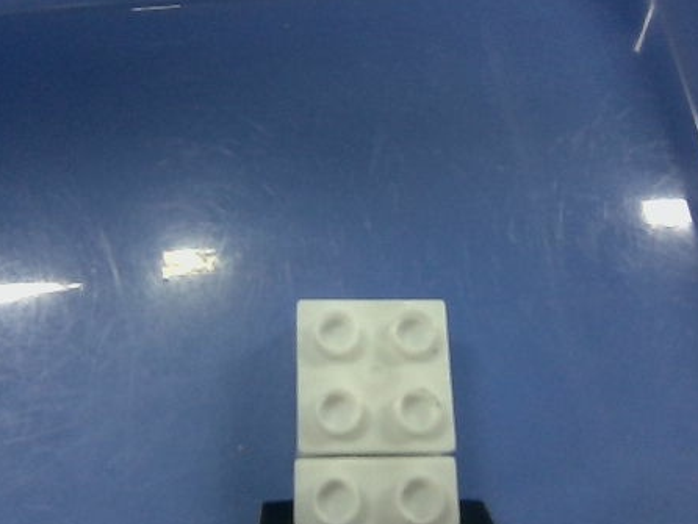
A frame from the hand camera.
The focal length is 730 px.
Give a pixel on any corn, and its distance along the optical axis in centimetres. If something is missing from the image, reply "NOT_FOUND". NOT_FOUND
the blocks located at (374, 457) vs pixel (7, 240), which is further away
If something is missing from the image, reply "NOT_FOUND". pixel (7, 240)
From the camera, how far is pixel (423, 230)? 18.5 cm
What depth does the camera see pixel (21, 124) at? 18.4 cm
